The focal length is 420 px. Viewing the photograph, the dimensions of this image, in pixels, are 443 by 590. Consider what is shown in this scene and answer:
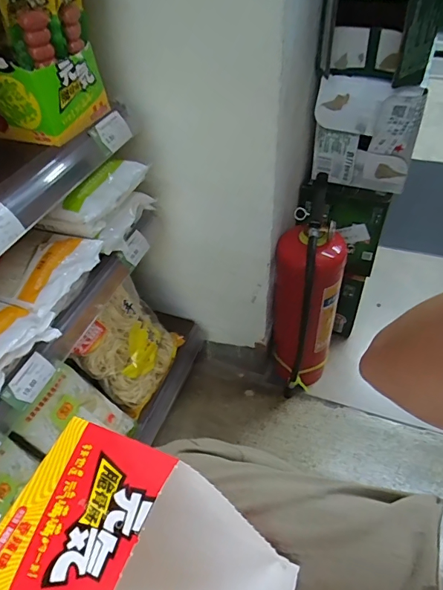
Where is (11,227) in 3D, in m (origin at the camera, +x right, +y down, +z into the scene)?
(-0.227, -0.073, 0.454)

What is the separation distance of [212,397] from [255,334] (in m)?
0.205

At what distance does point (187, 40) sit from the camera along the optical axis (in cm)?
66.1

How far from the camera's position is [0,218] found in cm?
44.8

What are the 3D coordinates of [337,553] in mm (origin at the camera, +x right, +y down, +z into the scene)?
(101, 226, 367)

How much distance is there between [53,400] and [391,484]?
27.25 inches

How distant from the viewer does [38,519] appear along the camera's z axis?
0.260m

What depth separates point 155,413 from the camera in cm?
109.1

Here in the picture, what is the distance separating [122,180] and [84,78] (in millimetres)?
142

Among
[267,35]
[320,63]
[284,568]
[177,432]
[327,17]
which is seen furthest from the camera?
[177,432]

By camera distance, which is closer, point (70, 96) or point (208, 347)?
point (70, 96)

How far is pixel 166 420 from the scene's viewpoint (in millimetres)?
1059

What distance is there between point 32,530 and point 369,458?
80.4 centimetres

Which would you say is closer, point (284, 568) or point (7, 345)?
point (284, 568)

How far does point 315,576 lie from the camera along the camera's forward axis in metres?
0.367

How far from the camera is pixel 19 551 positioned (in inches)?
9.79

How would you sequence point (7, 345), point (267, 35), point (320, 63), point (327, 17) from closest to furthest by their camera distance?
point (7, 345) → point (267, 35) → point (327, 17) → point (320, 63)

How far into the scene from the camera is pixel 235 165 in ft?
2.522

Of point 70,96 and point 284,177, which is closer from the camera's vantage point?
point 70,96

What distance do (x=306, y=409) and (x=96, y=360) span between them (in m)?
0.510

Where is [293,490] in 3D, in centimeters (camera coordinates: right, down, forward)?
(7.0, 19.2, 41.2)

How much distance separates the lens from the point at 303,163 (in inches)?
33.88

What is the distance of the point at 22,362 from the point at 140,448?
0.303 m
